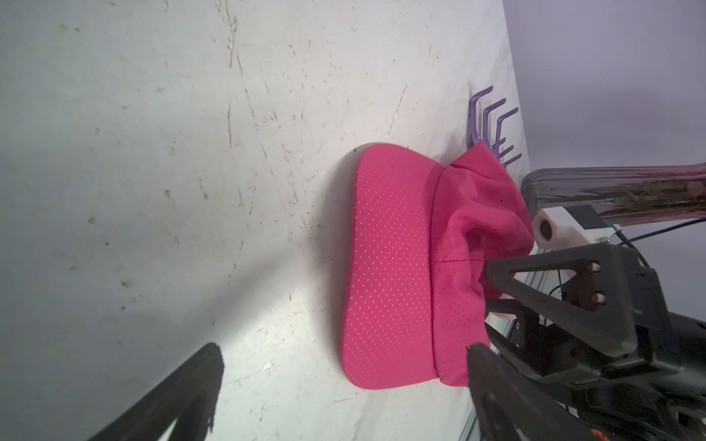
Input: From the wrist cam's point of view, where is the pink cap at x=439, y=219 relative to the gripper's aim, horizontally and vertically, in millimeters? Tell me briefly.
Output: The move is 69 mm right and 4 mm up.
Input: How far is it, along the gripper's heading, from the fingertips to the pink cap, in millimeters? Tell me briefly.
Output: Approx. 101 mm.
